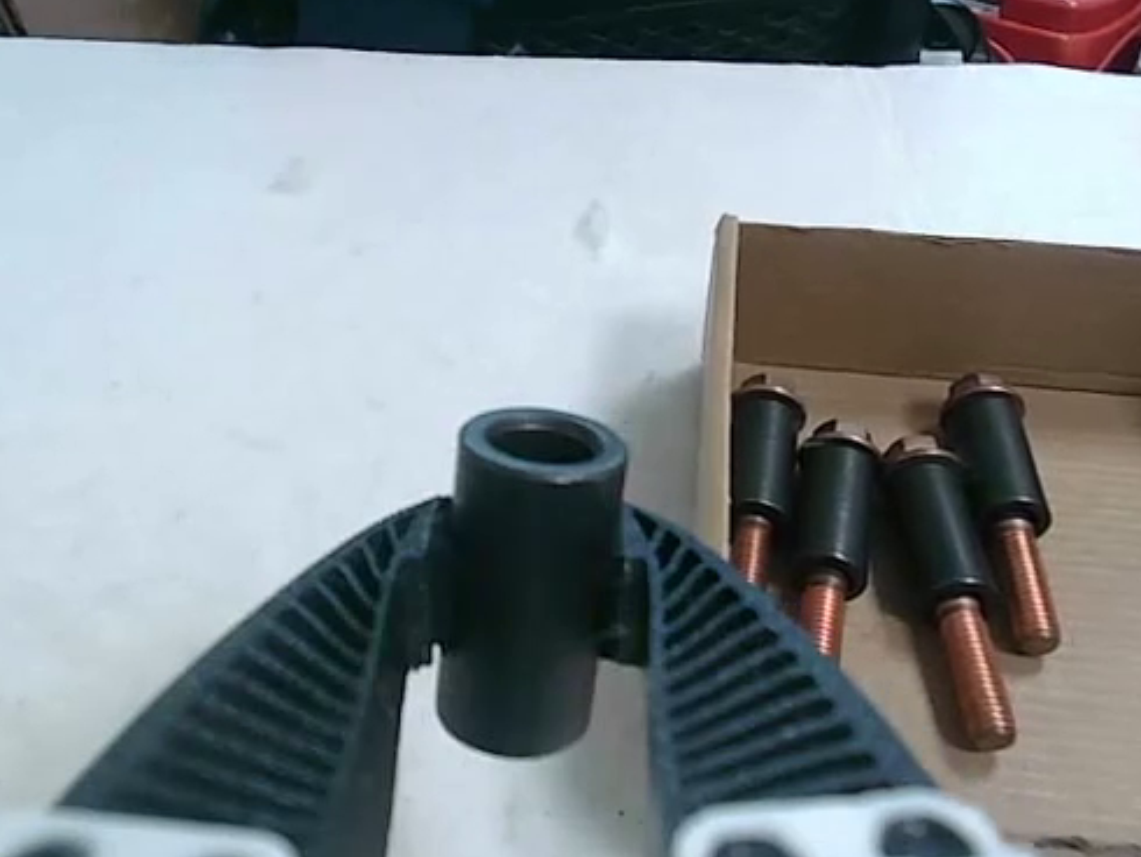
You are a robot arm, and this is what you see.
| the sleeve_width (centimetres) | 2 |
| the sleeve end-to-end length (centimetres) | 4 |
